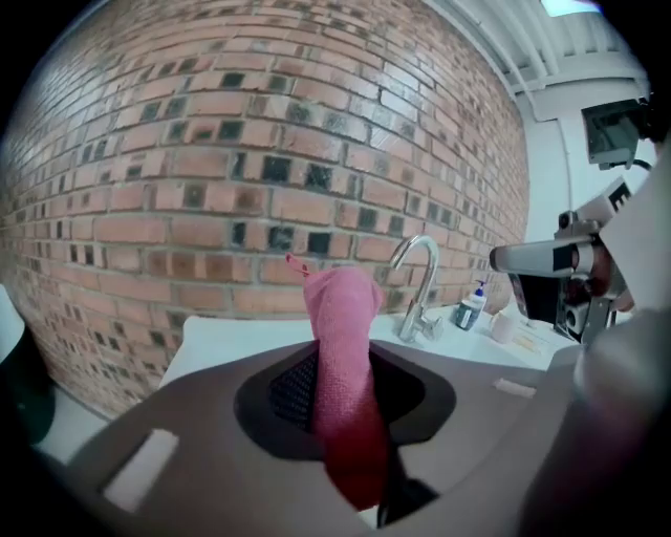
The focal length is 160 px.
Question: Give me the range from the camera to point (401, 325). [cm] No need to be exact.
Answer: ~40 cm

Question: Let me check the distance from the cloth at (342, 315) to point (200, 286). [cm] No need to be exact.
Answer: ~31 cm

Question: between the cloth at (342, 315) and point (337, 266) which is further from camera
Answer: point (337, 266)

Question: Can you see whether point (417, 285) or point (433, 252) is farther from the camera?
Answer: point (417, 285)

Question: depth from camera for point (405, 361)
[cm] No need to be exact.
Answer: ~7 cm

Question: Depth reading at point (204, 287)? [cm] No need to be exact.
Answer: ~25 cm

Question: Distance between point (417, 285) and point (204, 287) please
[cm] No need to be exact.
Answer: ~52 cm

